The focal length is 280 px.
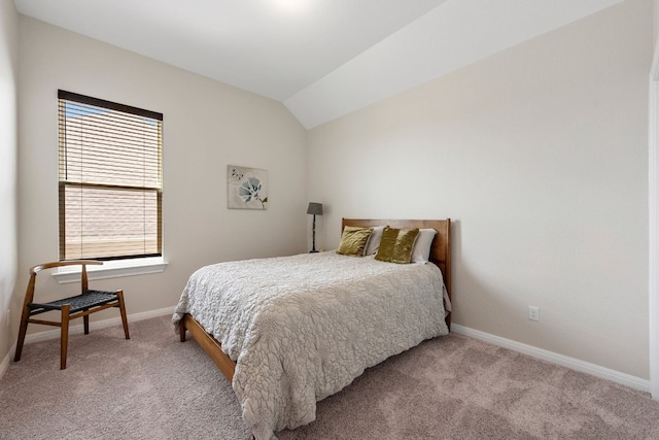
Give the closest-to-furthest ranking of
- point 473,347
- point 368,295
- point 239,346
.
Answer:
point 239,346
point 368,295
point 473,347

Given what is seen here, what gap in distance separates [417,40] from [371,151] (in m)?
1.27

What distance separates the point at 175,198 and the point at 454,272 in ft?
10.3

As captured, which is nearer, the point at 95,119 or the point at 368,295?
the point at 368,295

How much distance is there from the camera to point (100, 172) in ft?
9.23

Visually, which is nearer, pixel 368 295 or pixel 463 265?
pixel 368 295

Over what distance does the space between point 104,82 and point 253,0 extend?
1.77m

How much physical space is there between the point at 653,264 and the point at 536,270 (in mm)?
631

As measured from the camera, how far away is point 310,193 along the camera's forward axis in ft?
14.7

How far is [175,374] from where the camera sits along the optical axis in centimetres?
196

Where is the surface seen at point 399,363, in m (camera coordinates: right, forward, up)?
(0.53, 2.12, -1.09)

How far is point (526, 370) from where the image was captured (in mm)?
2025

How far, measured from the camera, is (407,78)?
3.04 metres

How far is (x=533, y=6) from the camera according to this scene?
208 cm

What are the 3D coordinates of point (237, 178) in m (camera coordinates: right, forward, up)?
(-1.22, 3.70, 0.55)

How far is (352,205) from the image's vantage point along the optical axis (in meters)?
3.81

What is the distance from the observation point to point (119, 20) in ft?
8.10

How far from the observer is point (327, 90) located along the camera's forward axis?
11.9ft

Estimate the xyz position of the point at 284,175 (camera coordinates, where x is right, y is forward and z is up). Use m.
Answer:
(-0.68, 4.25, 0.68)

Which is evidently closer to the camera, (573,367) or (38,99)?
(573,367)

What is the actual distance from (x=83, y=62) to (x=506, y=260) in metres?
4.30

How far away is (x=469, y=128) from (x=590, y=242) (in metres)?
1.33

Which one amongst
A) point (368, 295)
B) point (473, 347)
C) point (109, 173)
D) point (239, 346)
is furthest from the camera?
point (109, 173)
